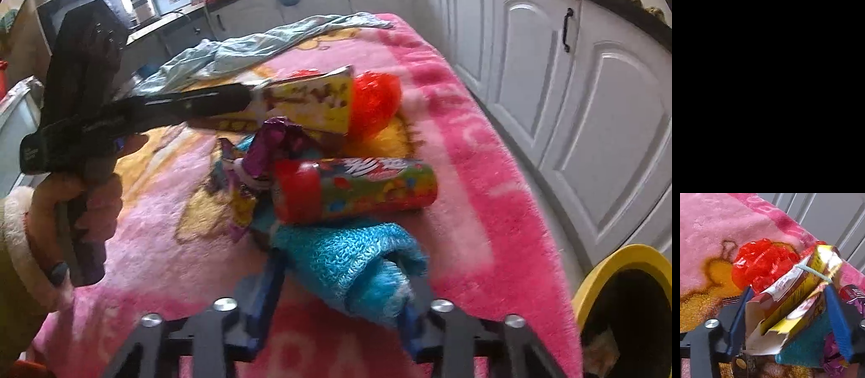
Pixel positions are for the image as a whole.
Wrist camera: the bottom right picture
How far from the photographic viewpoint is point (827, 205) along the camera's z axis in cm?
69.8

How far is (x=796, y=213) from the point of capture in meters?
0.81

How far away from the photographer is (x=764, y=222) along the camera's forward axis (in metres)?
0.27

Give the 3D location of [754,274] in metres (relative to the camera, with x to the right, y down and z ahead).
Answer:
(-0.016, -0.010, 0.157)

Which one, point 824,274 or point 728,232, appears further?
point 728,232

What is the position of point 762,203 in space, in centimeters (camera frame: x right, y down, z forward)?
(-2.2, -15.9, 31.5)

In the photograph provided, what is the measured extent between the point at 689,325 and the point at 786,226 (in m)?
0.22

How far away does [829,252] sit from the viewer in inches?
6.20

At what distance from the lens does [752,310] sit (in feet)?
0.33

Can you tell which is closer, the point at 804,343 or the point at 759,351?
the point at 759,351

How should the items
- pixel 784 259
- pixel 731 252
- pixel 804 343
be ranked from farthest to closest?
pixel 731 252 → pixel 784 259 → pixel 804 343

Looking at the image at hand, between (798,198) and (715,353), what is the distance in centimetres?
82.8

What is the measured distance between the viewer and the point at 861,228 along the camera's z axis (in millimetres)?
676

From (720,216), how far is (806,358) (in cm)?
22.8

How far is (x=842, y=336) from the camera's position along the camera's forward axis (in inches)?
3.24

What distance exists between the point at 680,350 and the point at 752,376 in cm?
8.2

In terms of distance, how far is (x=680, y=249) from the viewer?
18.7 cm

